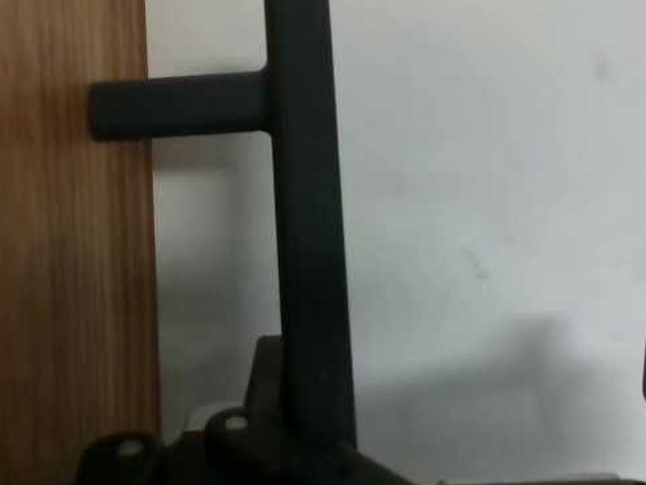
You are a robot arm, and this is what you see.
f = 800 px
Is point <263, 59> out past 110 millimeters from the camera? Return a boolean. true
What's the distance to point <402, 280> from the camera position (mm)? approx. 235 millimeters
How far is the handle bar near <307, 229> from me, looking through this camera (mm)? approx. 163 millimeters
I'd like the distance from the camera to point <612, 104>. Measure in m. approx. 0.238 meters
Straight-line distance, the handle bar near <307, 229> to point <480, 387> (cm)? approx. 9.3 centimeters
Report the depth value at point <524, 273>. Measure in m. approx. 0.233 meters
